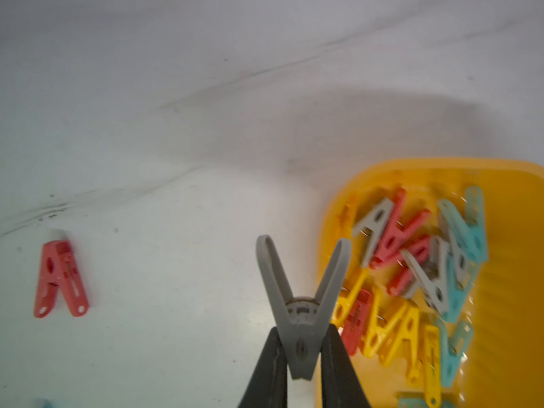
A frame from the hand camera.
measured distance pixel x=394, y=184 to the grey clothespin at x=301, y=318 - 5.7 inches.
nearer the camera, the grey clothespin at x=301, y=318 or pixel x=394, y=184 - The grey clothespin at x=301, y=318.
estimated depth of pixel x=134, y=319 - 7.8 inches.
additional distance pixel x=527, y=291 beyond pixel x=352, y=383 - 3.5 inches.
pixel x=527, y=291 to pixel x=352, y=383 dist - 7.6 inches.
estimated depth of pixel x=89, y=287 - 7.7 inches.
